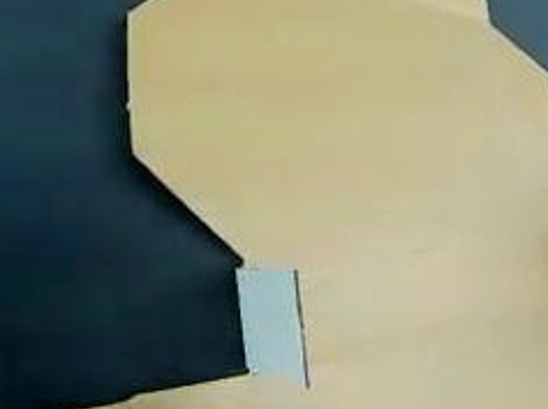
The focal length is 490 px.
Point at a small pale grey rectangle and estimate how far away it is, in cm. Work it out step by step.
Pixel: (269, 324)
Edge pixels: (266, 271), (276, 374)
Size in pixels = √((276 - 266)² + (374 - 271)²) = 103 px
Real size ≈ 3.7 cm
Distance = focal length × real size / size in pixels = 490 × 3.7 / 103 = 17.6 cm
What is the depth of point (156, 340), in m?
0.16
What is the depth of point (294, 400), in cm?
17.2
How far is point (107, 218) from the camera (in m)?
0.16
